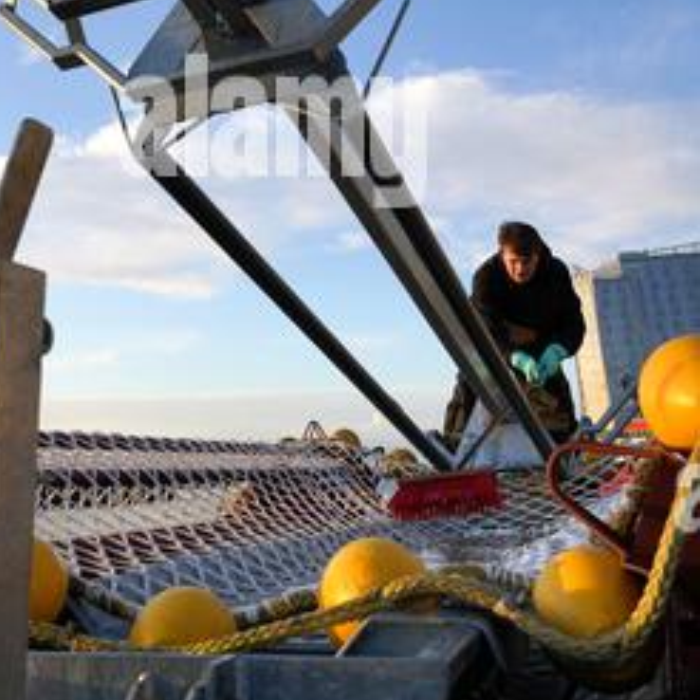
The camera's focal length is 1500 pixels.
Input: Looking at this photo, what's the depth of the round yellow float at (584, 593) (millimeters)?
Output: Roughly 2797 millimeters from the viewpoint.
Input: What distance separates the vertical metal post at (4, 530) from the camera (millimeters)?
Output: Roughly 2213 millimeters.
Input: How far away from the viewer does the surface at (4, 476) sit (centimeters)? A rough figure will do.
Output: Around 222 centimeters.
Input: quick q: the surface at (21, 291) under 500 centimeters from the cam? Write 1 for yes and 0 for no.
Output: 1
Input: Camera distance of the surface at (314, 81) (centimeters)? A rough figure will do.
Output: It's roughly 359 centimeters from the lens.
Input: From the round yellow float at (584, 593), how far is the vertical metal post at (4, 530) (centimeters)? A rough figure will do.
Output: That's roughly 117 centimeters.
